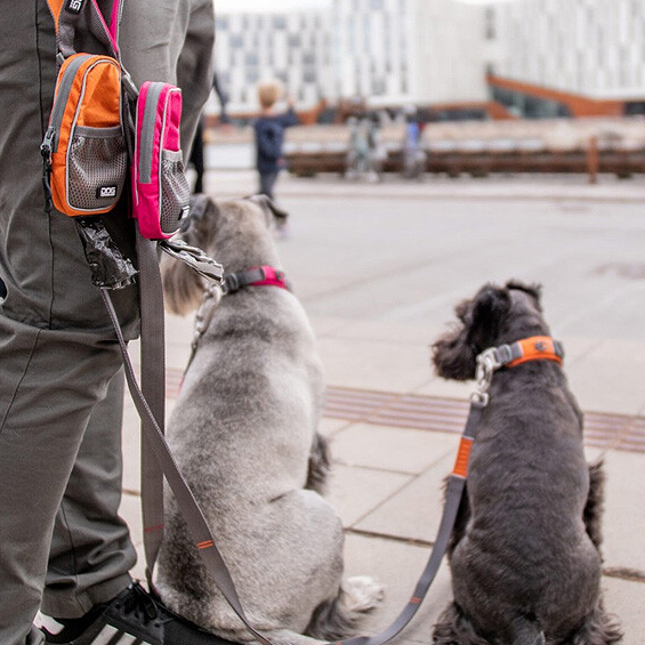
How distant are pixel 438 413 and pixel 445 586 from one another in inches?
71.9

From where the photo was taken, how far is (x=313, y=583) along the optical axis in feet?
7.73

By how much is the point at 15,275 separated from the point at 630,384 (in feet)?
13.2

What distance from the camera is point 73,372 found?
1.79 meters

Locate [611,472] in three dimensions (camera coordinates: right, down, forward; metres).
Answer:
(1.14, 0.59, 3.79)

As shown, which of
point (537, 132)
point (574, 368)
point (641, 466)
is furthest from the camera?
point (537, 132)

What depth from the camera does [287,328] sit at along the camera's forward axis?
279 centimetres

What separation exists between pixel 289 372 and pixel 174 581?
0.66 m

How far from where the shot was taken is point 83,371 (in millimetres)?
1814

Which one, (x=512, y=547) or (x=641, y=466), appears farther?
(x=641, y=466)

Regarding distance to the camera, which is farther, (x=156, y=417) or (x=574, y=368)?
(x=574, y=368)

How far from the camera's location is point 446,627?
253cm

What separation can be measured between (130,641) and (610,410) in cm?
304

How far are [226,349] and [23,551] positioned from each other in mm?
994

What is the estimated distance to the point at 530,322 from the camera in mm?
2933

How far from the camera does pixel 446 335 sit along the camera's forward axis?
10.4 ft

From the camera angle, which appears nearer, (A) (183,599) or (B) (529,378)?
(A) (183,599)

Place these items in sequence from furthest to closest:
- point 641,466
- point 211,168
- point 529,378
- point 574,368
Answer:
point 211,168
point 574,368
point 641,466
point 529,378

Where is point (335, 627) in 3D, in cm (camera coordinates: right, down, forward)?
(3, 79, 248)

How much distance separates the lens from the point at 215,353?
2.67 meters

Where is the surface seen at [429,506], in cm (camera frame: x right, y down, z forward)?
(39, 66, 346)

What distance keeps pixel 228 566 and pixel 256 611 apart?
0.13 meters

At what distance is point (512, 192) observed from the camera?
2082cm
